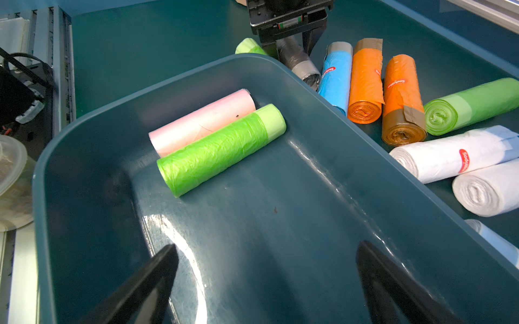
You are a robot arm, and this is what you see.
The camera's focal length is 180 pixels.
Horizontally in the image, the orange roll @ column 366, row 96 is, relative to the red oval sticker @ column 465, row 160, to the left.
Seen from the camera, the offset of the green roll @ column 199, row 161 from the orange roll @ column 366, row 96 is 0.214 m left, 0.083 m down and 0.063 m back.
Vertical direction of the red oval sticker from the blue roll @ column 334, row 89 in the frame: down
If the green roll @ column 199, row 161 were picked up and set down at the blue roll @ column 334, row 89, it would have traveled across the image to the right.
